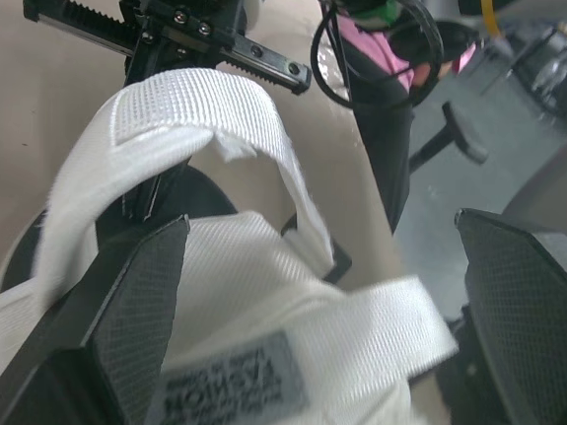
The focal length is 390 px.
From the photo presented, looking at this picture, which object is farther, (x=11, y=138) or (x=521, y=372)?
(x=11, y=138)

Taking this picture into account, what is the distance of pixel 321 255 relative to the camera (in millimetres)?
141

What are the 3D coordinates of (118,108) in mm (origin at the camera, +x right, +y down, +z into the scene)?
(-35, -22, 83)

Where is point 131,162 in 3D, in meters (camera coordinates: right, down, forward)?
(-0.030, -0.010, 0.077)

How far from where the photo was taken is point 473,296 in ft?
0.307

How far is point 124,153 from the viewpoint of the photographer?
77 mm

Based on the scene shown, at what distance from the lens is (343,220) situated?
246 millimetres

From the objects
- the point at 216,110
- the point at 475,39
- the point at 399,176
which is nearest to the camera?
the point at 216,110

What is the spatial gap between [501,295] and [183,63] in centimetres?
14.4

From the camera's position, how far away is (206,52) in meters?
0.161

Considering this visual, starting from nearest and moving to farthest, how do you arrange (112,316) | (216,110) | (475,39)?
(112,316) → (216,110) → (475,39)

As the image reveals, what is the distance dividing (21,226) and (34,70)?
0.301ft

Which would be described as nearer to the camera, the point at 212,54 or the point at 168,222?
the point at 168,222

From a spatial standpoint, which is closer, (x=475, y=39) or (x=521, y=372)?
(x=521, y=372)

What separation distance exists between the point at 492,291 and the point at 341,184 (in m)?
0.187

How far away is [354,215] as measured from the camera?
25.5cm

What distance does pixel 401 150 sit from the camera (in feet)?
2.488

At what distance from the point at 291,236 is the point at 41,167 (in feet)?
0.365

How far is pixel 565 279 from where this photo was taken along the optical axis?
0.207 feet

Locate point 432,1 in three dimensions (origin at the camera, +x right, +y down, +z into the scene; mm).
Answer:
(109, -155, 279)

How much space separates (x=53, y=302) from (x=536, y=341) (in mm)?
88

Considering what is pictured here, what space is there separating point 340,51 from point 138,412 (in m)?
0.363

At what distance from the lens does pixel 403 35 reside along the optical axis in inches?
11.40
